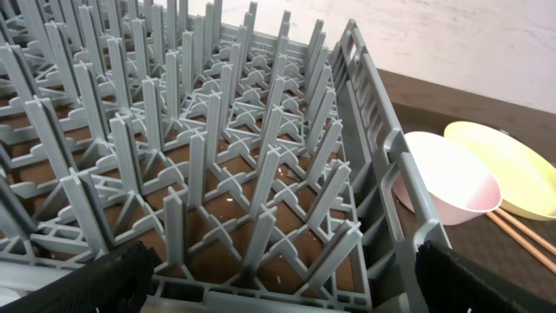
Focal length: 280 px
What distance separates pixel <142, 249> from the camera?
The range from the camera to pixel <142, 249> is 3.7 inches.
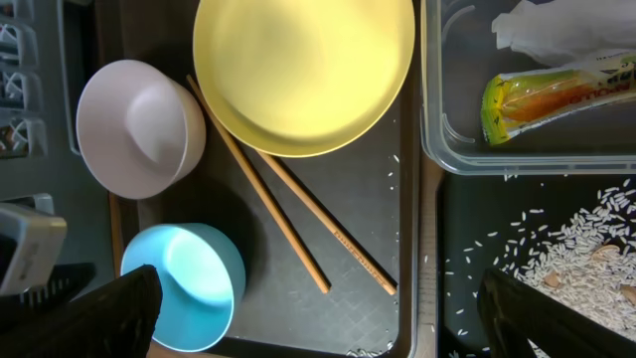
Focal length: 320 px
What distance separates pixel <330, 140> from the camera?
The range from the camera to pixel <330, 140> is 10.6 inches.
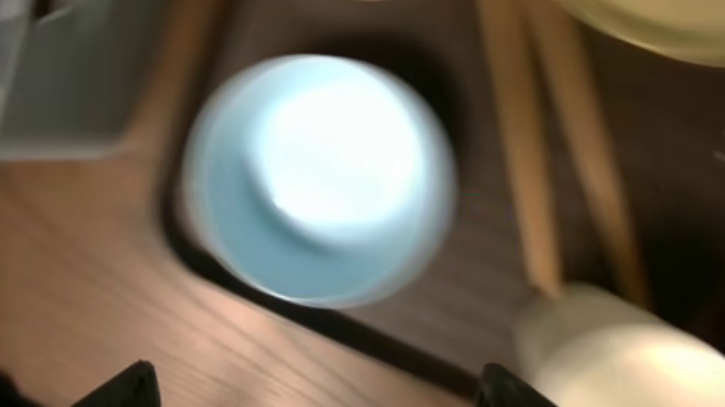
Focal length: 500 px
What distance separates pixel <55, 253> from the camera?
The range from the camera to pixel <55, 253> is 12.1 inches.
